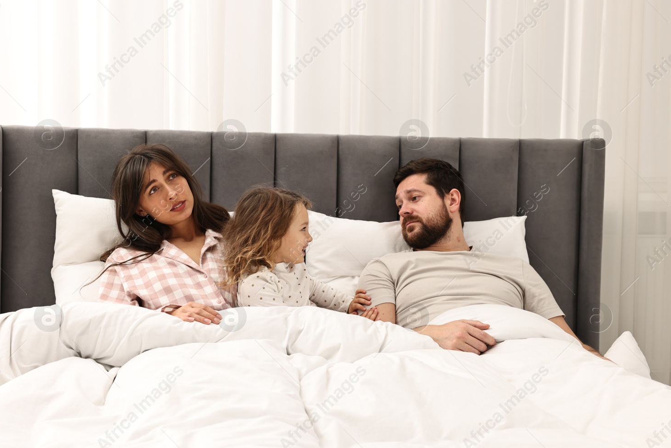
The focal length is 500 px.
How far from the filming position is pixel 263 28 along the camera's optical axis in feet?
6.31

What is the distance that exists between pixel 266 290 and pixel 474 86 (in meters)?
1.34

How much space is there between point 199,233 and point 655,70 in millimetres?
1980

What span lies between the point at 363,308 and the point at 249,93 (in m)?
1.00

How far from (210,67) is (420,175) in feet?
2.92

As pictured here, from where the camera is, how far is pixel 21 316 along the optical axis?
104cm

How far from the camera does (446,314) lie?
1.33 meters

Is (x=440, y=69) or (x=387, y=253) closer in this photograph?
(x=387, y=253)

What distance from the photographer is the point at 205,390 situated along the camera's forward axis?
757 millimetres

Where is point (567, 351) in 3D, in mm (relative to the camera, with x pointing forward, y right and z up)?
(1084, 498, -275)

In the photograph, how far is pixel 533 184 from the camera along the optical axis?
1864 millimetres

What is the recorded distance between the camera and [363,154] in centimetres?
179

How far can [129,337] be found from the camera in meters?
1.00

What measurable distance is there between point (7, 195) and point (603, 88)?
7.45ft

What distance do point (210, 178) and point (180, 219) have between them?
12.0 inches

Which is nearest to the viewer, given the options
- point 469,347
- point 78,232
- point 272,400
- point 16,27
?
point 272,400

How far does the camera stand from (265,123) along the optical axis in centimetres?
195

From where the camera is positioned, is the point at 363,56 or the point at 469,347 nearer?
the point at 469,347

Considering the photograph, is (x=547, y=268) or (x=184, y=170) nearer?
(x=184, y=170)

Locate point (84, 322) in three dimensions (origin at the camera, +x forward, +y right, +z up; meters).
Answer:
(1.02, -0.52, -0.21)

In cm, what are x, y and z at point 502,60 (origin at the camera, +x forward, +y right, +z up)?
(208, 69, 68)

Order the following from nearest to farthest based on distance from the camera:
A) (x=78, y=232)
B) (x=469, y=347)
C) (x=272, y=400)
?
(x=272, y=400), (x=469, y=347), (x=78, y=232)

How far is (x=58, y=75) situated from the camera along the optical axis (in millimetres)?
1837
